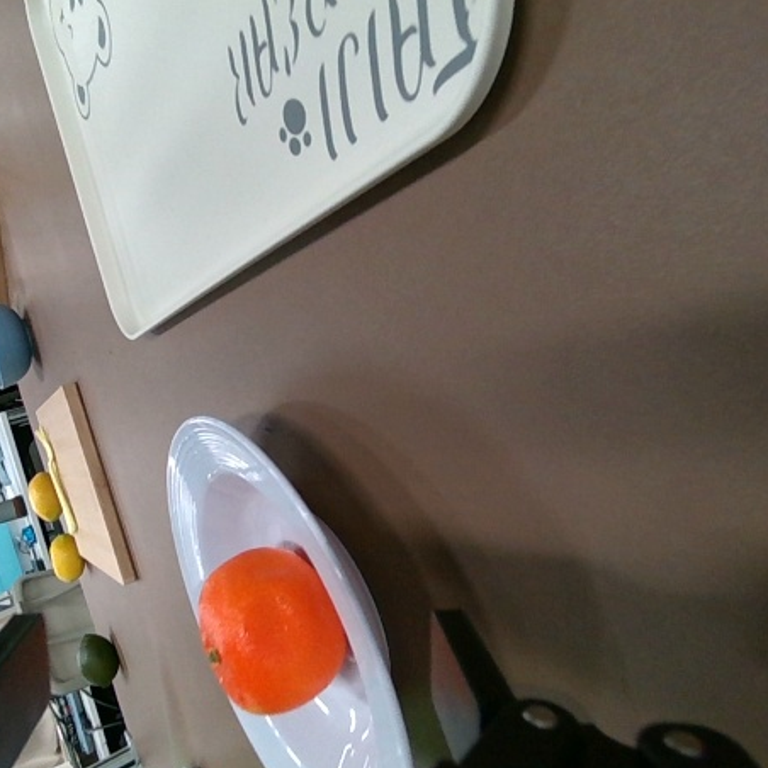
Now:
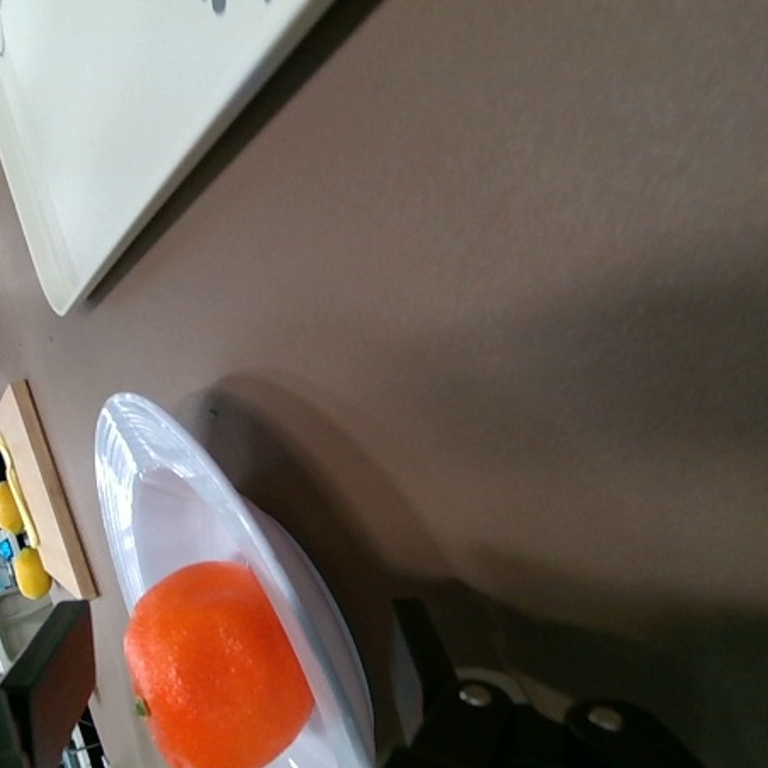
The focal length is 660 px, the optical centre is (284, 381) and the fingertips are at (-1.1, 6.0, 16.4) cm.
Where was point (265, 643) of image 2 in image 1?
[311, 608]
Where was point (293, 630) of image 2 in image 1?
[339, 599]
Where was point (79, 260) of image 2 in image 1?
[152, 296]
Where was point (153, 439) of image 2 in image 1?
[226, 452]
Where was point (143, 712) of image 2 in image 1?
[215, 660]
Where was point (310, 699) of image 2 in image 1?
[346, 650]
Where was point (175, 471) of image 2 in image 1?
[244, 478]
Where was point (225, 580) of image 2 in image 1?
[279, 561]
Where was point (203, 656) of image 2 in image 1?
[263, 617]
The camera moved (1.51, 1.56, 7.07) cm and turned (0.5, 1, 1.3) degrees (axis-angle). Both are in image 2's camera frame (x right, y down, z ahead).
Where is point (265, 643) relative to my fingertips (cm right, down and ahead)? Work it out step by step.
Match in image 1: (311, 608)
Lens distortion: small
Without the rotation = (311, 608) rotated by (-0.5, -1, -1.3) degrees = (305, 614)
Parallax in x = 305 - 265 = 40 px
Pixels from centre = 305 - 284 = 21 px
Depth = (focal length · move right - pixels from centre · move ahead) / parallax = (660 · 1.51 - 21 · 7.07) / 40 = (996.6 - 148.47) / 40 = 848.13 / 40 = 21.2 cm
Right of the camera = (x - centre x) · depth / focal length = (265 - 284) · 21.2 / 660 = -0.6 cm
Down from the camera = (y - centre y) · depth / focal length = (643 - 381) · 21.2 / 660 = 8.4 cm
From the fingertips = (right, down, depth) - fingertips = (-0.6, 8.4, 21.2) - (-1.1, 6.0, 16.4) = (0.5, 2.4, 4.8) cm
Would closing now pinch that exact spot? no
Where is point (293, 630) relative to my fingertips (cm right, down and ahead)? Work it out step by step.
Match in image 1: (339, 599)
Lens distortion: small
Without the rotation = (339, 599) rotated by (-0.5, -1, -1.3) degrees = (333, 604)
Parallax in x = 333 - 293 = 40 px
Pixels from centre = 333 - 284 = 49 px
Depth = (focal length · move right - pixels from centre · move ahead) / parallax = (660 · 1.51 - 49 · 7.07) / 40 = (996.6 - 346.43) / 40 = 650.17 / 40 = 16.3 cm
Right of the camera = (x - centre x) · depth / focal length = (293 - 284) · 16.3 / 660 = 0.2 cm
Down from the camera = (y - centre y) · depth / focal length = (630 - 381) · 16.3 / 660 = 6.1 cm
From the fingertips = (right, down, depth) - fingertips = (0.2, 6.1, 16.3) - (-1.1, 6.0, 16.4) = (1.3, 0.1, -0.1) cm
Would closing now pinch that exact spot? yes
